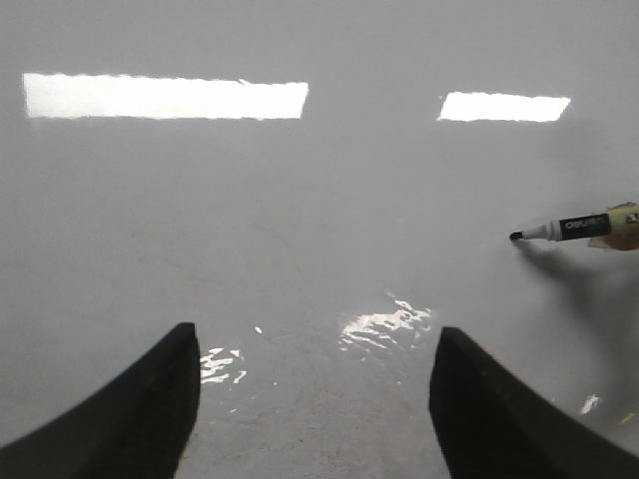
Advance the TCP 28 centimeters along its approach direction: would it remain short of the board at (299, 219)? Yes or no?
no

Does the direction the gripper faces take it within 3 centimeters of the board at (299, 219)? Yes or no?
yes

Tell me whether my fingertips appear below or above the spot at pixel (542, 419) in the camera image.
above

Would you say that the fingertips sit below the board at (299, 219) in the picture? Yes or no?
yes

